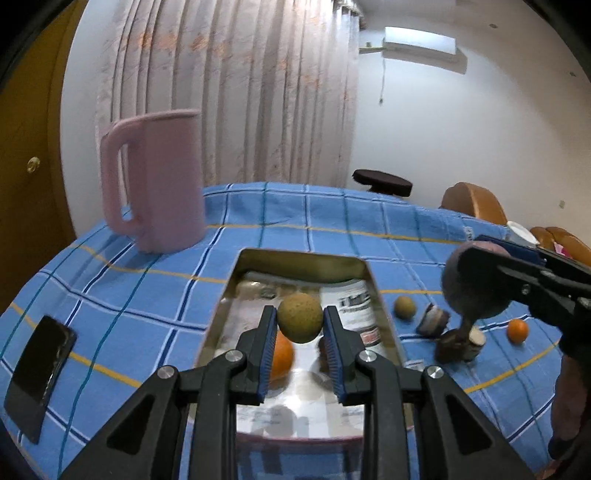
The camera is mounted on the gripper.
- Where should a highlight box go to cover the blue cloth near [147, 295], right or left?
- Left
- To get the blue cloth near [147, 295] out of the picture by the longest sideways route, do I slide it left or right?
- Right
